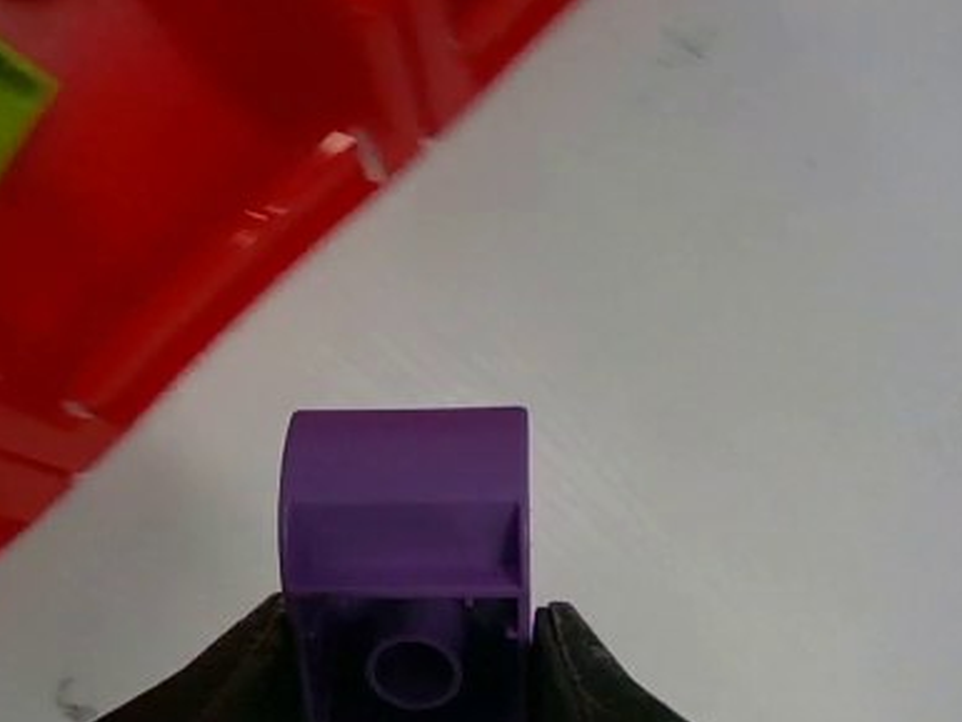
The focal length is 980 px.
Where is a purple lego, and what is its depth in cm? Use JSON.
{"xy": [403, 503], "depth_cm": 12.2}
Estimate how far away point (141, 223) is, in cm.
24.9
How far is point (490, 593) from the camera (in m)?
0.124
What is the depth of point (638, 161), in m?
0.300
